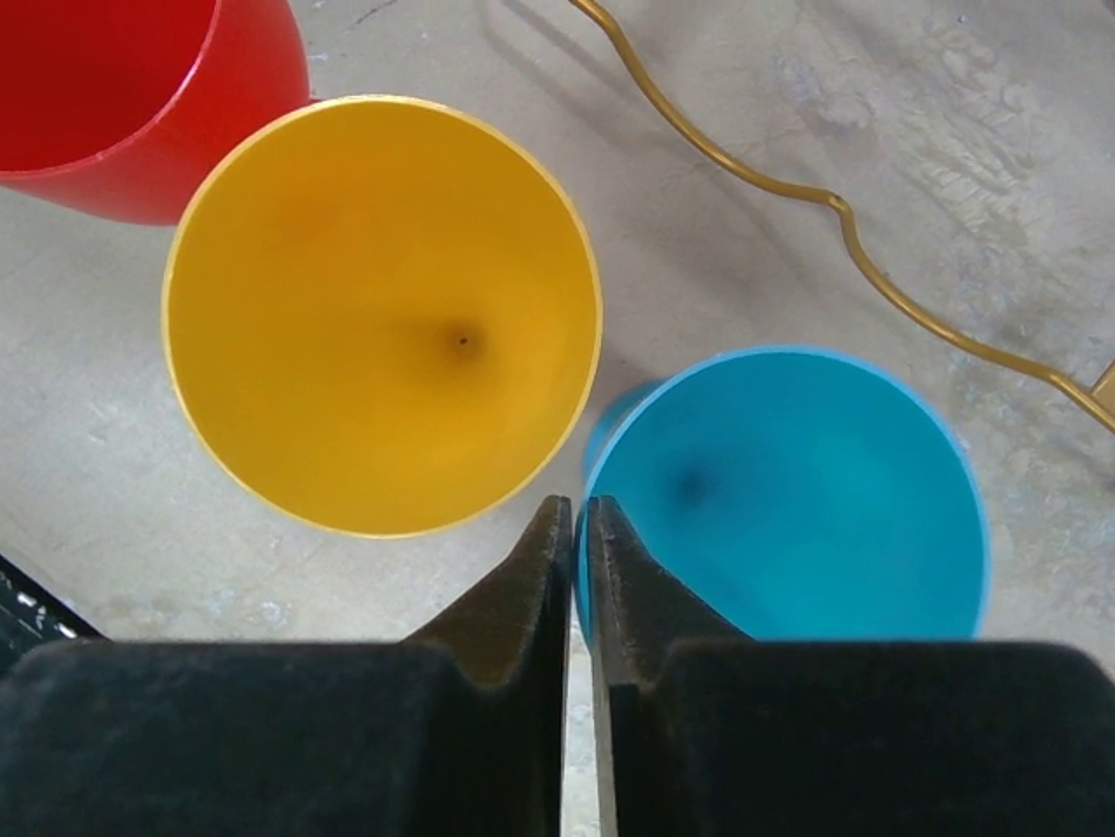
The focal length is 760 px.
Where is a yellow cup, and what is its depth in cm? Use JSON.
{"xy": [385, 314], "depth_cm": 22.0}
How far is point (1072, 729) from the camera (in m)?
0.032
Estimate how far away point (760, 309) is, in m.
0.305
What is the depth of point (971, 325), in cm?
30.7
